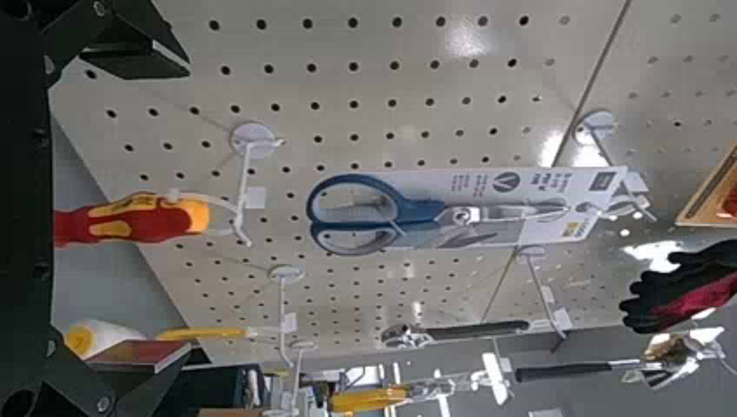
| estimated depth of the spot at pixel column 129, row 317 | 49.8 cm. |
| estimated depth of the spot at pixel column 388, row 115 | 29.2 cm. |
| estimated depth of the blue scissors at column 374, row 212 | 24.6 cm. |
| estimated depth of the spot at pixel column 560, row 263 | 46.8 cm. |
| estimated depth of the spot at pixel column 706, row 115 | 32.6 cm. |
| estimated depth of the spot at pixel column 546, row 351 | 290.6 cm. |
